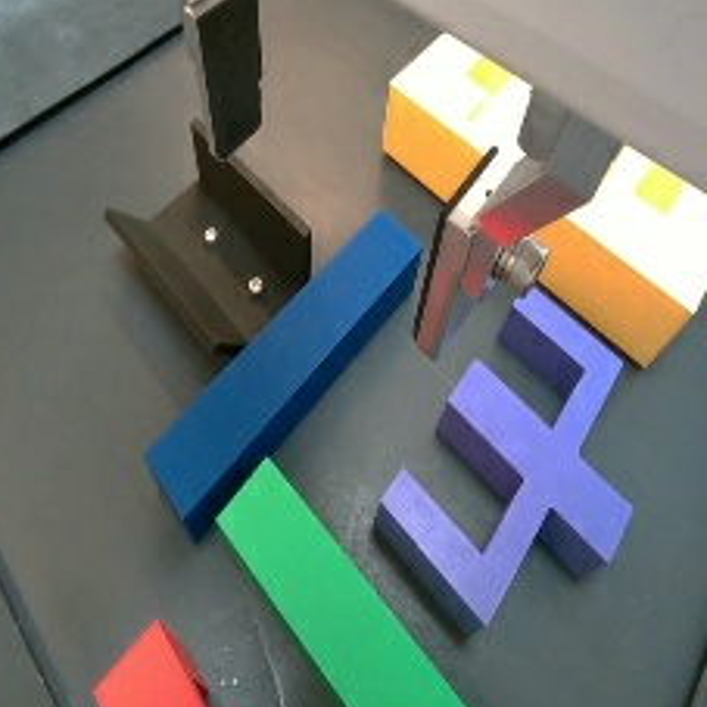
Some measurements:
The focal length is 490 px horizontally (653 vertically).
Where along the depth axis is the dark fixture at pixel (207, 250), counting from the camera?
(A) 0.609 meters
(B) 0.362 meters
B
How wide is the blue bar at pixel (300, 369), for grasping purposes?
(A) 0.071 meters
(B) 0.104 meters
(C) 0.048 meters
C
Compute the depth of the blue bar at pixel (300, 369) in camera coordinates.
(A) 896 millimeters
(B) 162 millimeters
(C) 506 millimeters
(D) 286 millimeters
D
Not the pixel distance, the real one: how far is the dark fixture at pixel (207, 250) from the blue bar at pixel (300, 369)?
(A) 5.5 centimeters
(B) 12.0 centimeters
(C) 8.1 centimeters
B
